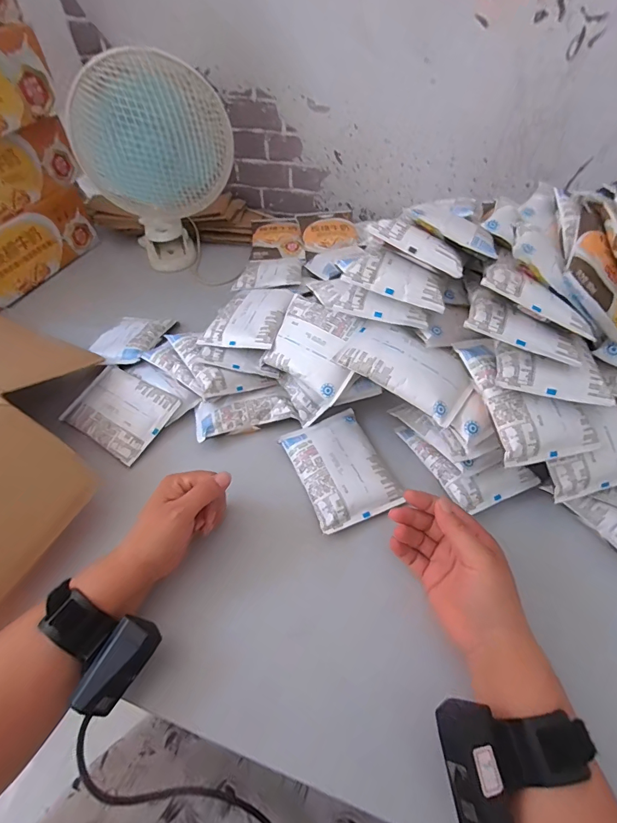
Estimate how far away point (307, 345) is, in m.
0.462
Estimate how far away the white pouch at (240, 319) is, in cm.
52.6
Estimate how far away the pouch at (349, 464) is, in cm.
45.5
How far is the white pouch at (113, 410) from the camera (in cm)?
51.9
